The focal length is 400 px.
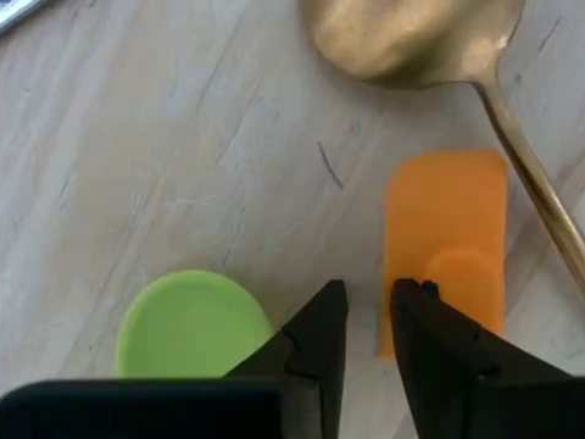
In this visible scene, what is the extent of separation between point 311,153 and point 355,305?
0.138ft

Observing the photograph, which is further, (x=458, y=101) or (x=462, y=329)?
(x=458, y=101)

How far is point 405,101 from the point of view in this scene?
0.096 meters

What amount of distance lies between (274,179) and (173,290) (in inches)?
1.46

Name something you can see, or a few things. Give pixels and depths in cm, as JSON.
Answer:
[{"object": "orange spatula", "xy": [447, 249], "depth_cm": 9.6}]

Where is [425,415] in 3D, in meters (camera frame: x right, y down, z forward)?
(0.027, 0.039, 0.076)

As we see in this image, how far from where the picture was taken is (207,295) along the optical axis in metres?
0.099

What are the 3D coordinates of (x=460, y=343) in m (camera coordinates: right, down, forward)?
(0.029, 0.021, 0.066)

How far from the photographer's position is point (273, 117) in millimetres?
99

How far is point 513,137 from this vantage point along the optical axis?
0.298 feet

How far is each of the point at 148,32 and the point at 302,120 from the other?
4.2cm

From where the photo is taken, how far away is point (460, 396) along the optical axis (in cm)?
5.9

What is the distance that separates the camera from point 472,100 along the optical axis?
94 mm

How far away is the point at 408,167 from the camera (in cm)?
9.8

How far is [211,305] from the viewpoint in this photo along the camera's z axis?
0.100 meters

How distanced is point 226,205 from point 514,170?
2.93 inches

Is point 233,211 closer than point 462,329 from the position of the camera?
No
